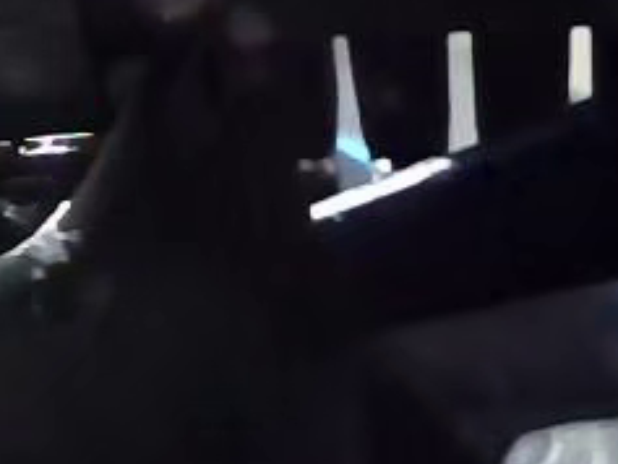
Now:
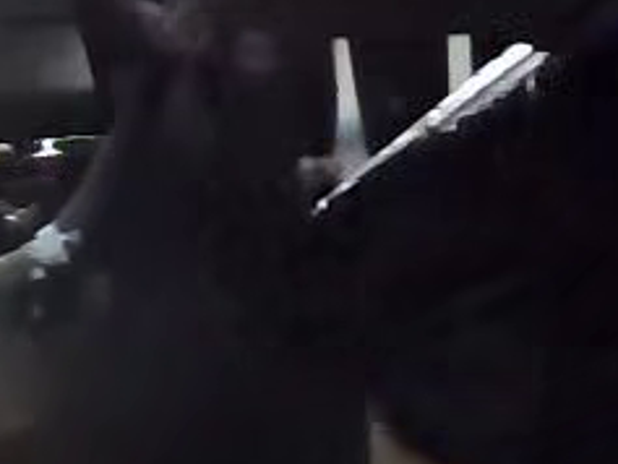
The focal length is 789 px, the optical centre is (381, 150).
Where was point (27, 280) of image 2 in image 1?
on the gripper
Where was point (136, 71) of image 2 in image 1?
on the gripper
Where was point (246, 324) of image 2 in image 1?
on the gripper
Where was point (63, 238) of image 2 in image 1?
on the gripper
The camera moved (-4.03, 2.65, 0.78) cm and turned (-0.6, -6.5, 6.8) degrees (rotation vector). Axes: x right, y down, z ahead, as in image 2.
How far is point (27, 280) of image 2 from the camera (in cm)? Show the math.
Same point in image 1: it moves with the camera, so can't triangulate
Depth ≈ 4.5 cm
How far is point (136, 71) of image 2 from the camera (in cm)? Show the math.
Same point in image 1: it moves with the camera, so can't triangulate
Depth ≈ 5.3 cm
